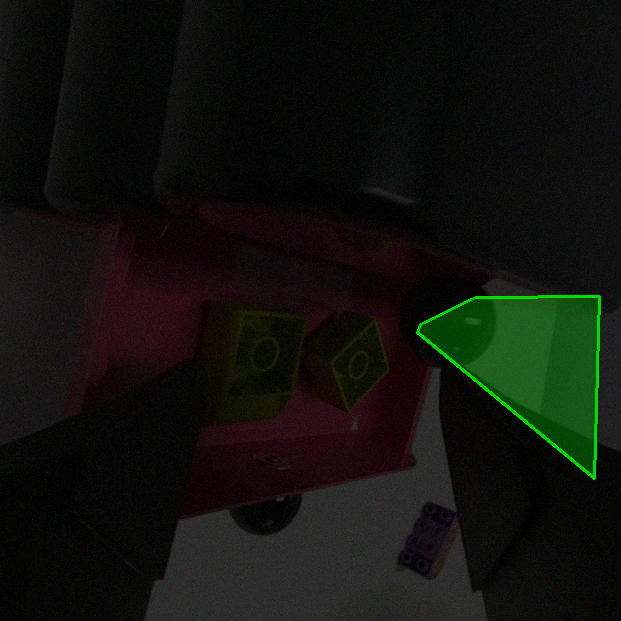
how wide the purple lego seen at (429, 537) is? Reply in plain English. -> Edge to edge, the purple lego seen at (429, 537) spans 3.7cm.
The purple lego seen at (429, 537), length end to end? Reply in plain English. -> At its longest, the purple lego seen at (429, 537) measures roughly 6.2cm.
